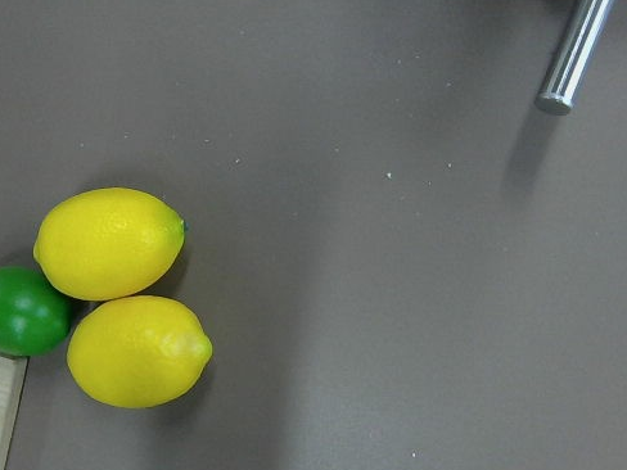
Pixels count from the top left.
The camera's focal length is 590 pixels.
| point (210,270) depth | 38 centimetres |
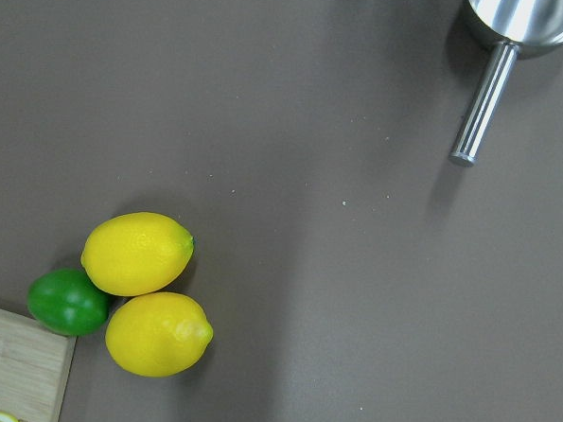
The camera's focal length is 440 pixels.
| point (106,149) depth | 40 centimetres |
